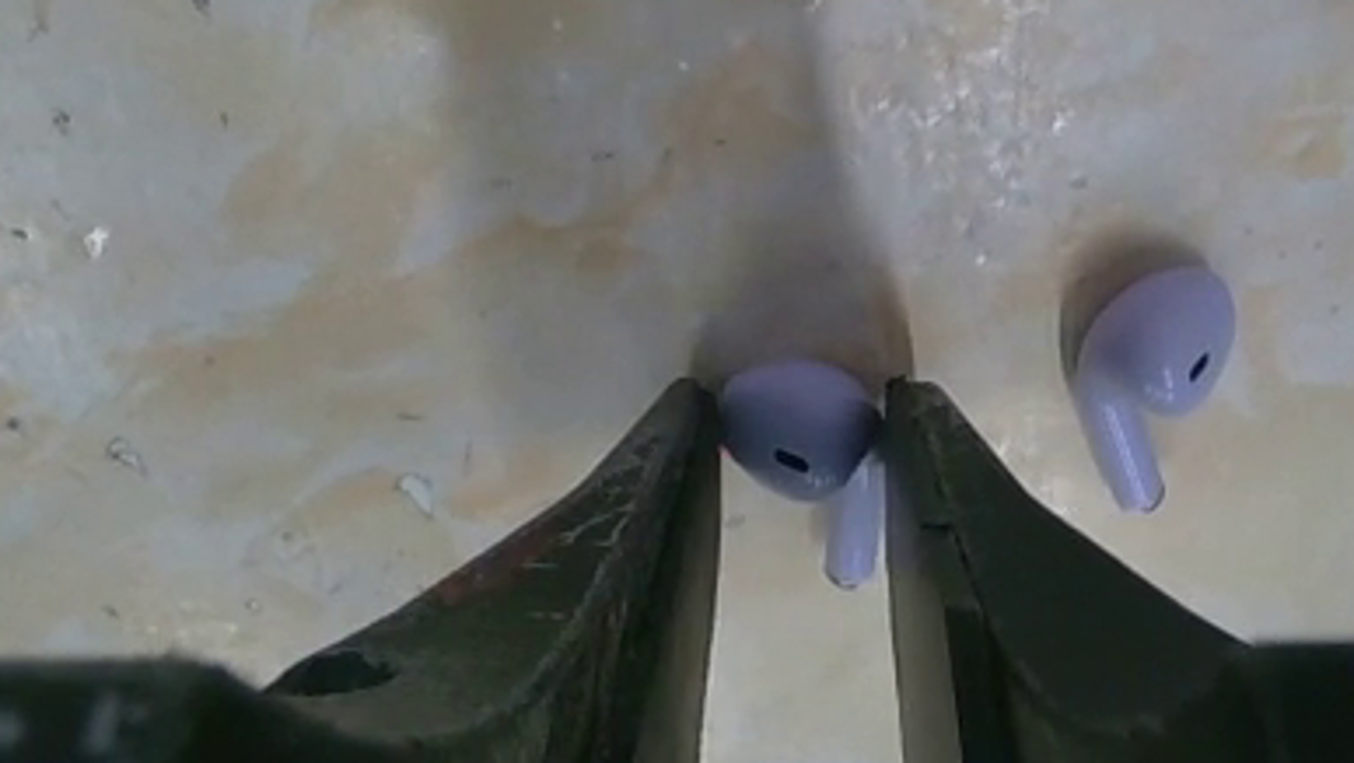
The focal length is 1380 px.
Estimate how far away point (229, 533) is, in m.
0.151
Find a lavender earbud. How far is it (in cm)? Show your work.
Position in the image: (1159, 344)
Edges: (1082, 350), (1199, 404)
Apparent span = sqrt((1199 - 1082)**2 + (404 - 350)**2) = 129 px
True span ~ 1.4 cm
Distance = focal length * true span / apparent span = 1380 * 1.4 / 129 = 15.0 cm
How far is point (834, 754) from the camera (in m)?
0.183
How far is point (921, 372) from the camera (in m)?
0.153
